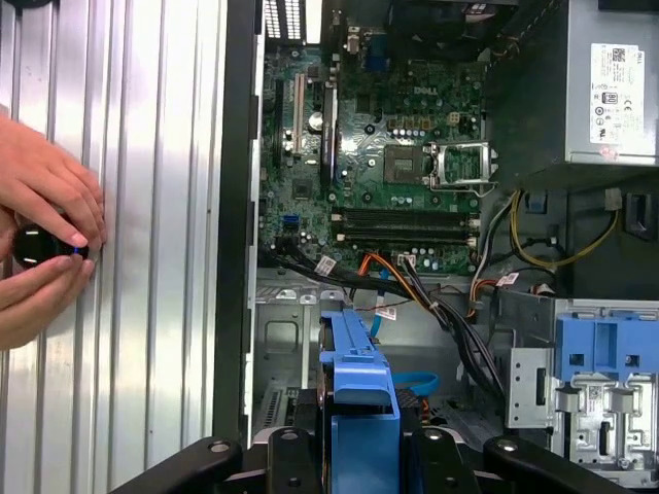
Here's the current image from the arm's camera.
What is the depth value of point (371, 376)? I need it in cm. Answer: 13.3 centimeters
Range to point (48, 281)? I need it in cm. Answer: 39.5 centimeters
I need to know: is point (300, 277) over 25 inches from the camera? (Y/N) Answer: N
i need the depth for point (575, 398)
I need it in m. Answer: 0.301 meters
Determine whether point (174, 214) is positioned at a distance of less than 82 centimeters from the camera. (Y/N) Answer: Y
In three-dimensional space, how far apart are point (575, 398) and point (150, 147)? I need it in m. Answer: 0.471 meters
